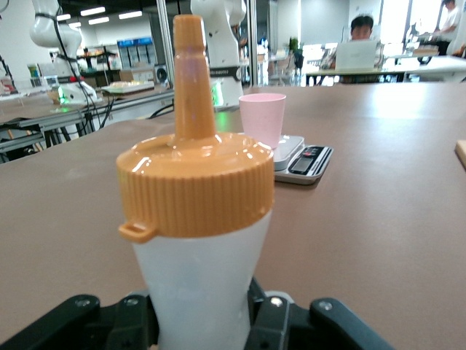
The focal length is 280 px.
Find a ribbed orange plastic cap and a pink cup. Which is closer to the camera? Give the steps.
Ribbed orange plastic cap: pixel (196, 181), depth ≈ 7.0 cm
Pink cup: pixel (261, 109), depth ≈ 43.0 cm
Compare the depths: 7.0 < 43.0
Closer: ribbed orange plastic cap
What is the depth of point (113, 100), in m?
1.65
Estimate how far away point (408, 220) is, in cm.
32.5
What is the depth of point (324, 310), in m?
0.10
